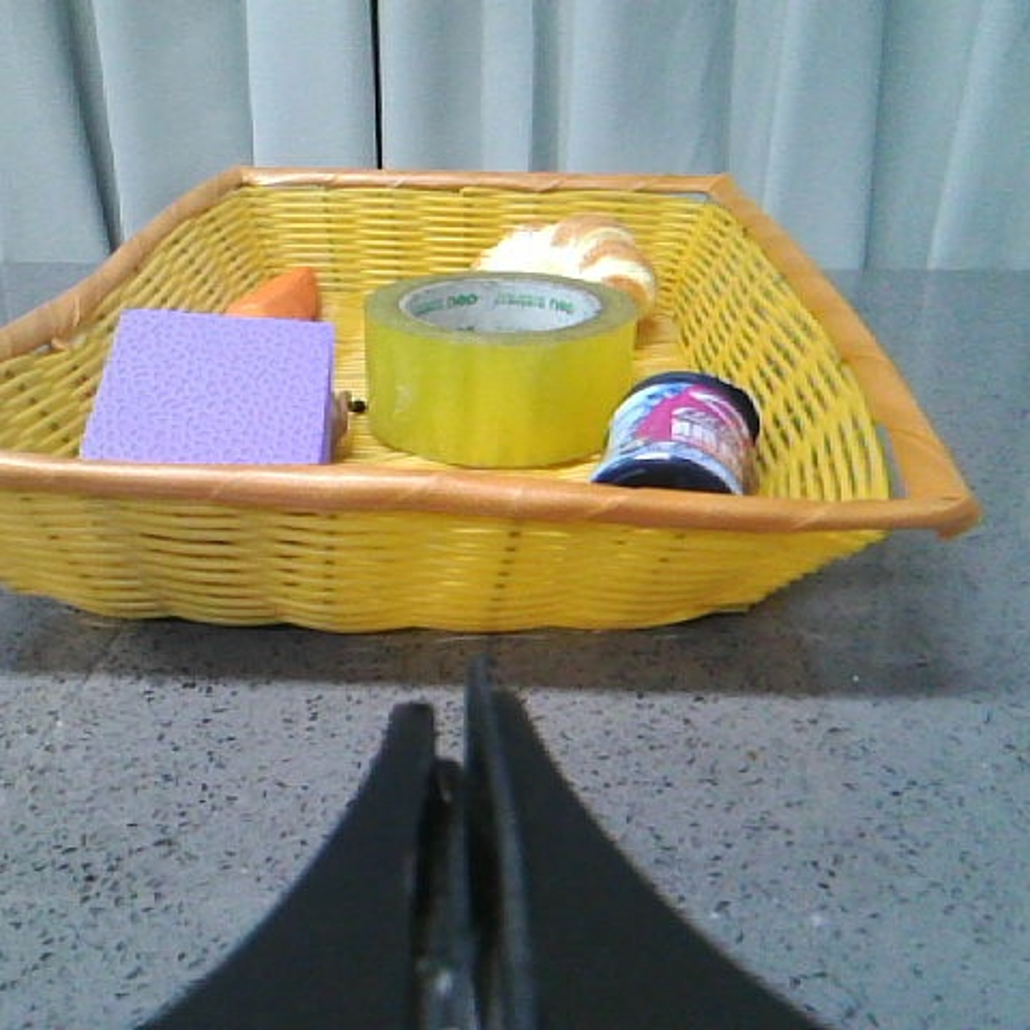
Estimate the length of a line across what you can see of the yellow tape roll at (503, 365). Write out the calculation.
Real span ~ 10.5 cm
Edges: (365, 370), (631, 370)
Span in the image = 631 - 365 = 266 px
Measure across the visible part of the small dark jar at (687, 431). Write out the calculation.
Real span ~ 4.8 cm
Edges: (609, 426), (757, 436)
Span in the image = sqrt((757 - 609)**2 + (436 - 426)**2) = 148 px
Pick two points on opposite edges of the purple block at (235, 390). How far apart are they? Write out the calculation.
Real span ~ 6.1 cm
Edges: (99, 382), (330, 397)
Span in the image = sqrt((330 - 99)**2 + (397 - 382)**2) = 231 px
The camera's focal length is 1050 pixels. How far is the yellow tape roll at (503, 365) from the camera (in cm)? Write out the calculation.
Depth = focal length * real span / span in the image = 1050 * 10.5 / 266 = 41.4 cm
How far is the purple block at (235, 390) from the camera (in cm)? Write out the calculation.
Depth = focal length * real span / span in the image = 1050 * 6.1 / 231 = 27.7 cm
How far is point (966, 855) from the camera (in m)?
0.226
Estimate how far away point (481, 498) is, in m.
0.245
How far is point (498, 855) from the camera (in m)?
0.082
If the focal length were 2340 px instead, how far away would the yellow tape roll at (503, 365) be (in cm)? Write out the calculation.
Depth = focal length * real span / span in the image = 2340 * 10.5 / 266 = 92.4 cm
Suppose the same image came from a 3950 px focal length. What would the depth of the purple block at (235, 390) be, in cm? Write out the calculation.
Depth = focal length * real span / span in the image = 3950 * 6.1 / 231 = 104.3 cm
